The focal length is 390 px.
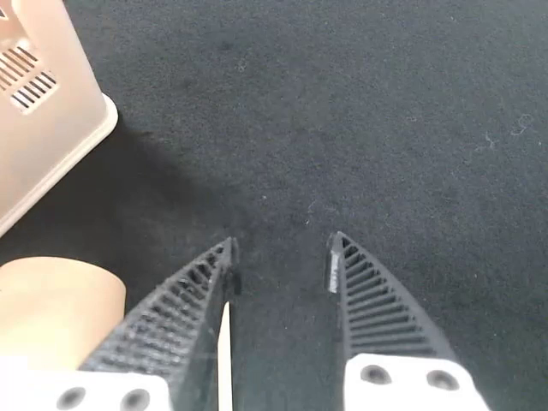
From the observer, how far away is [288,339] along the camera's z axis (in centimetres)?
18.8

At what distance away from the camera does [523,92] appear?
0.259 m

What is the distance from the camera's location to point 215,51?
10.86 inches

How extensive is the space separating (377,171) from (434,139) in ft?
0.145

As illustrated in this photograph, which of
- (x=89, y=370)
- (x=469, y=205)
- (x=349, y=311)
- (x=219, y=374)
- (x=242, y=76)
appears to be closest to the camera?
(x=89, y=370)

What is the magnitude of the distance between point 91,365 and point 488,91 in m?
0.276

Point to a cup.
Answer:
[51, 300]

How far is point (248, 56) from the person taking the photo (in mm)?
274

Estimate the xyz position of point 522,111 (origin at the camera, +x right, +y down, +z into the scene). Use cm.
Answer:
(16.3, -5.7, 25.1)

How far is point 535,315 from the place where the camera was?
0.635 ft

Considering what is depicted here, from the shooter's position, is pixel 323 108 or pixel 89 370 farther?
pixel 323 108

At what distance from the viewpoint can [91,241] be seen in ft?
0.697

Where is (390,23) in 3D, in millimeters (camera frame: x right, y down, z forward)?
(90, -130, 288)

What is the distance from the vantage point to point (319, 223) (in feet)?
0.707

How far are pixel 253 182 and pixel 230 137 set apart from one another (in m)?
0.036

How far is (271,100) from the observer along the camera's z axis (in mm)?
256

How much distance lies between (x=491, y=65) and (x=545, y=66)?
3.9 cm
